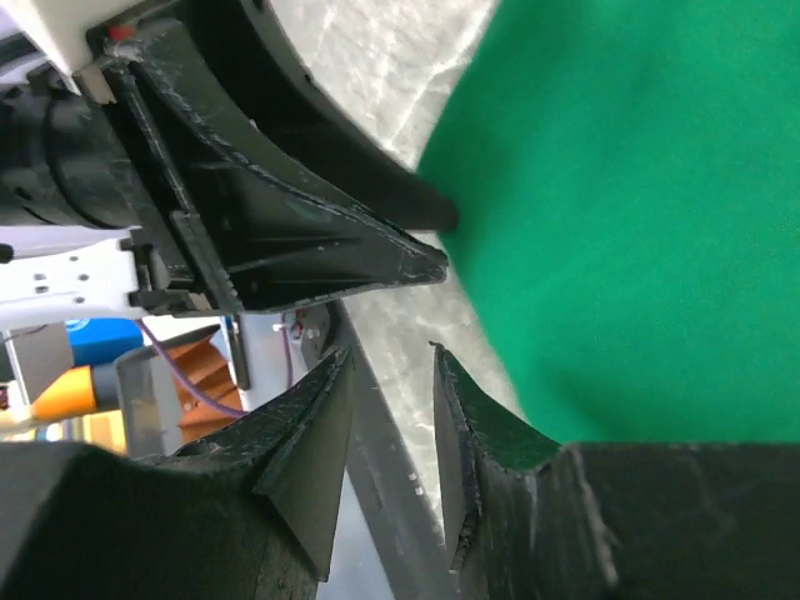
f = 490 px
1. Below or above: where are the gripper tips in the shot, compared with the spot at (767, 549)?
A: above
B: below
A
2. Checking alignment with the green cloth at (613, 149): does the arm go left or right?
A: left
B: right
B
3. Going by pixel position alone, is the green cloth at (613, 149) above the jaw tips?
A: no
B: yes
B
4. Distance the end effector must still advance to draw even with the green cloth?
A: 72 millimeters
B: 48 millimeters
A
